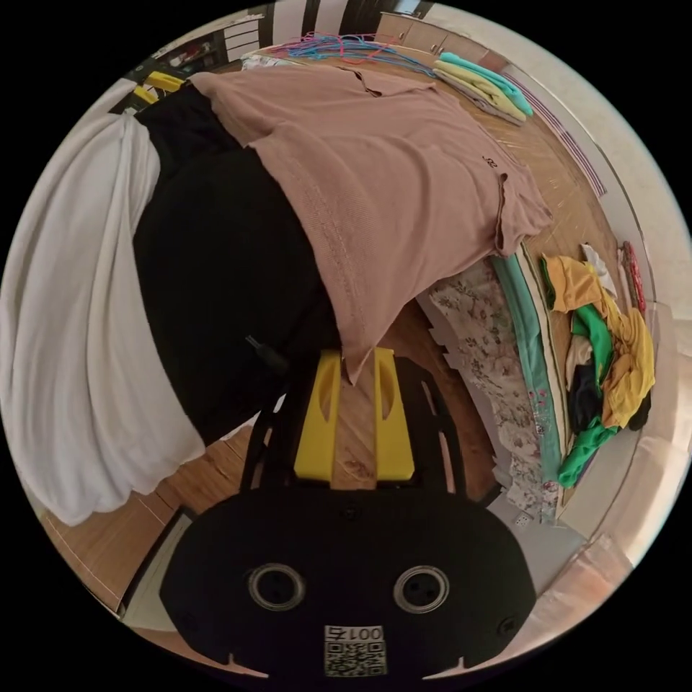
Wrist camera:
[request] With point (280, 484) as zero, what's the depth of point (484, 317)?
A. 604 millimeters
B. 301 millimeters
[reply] B.
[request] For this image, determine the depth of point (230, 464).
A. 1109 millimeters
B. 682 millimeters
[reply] B.
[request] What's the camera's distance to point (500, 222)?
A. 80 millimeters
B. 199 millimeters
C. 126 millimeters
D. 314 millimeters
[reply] B.
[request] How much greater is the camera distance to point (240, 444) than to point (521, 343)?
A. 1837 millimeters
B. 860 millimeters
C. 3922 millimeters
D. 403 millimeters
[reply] D.
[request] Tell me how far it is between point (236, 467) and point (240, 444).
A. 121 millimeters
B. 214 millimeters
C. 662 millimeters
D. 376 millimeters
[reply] A.
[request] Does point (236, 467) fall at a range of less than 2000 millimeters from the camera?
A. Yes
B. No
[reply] A.
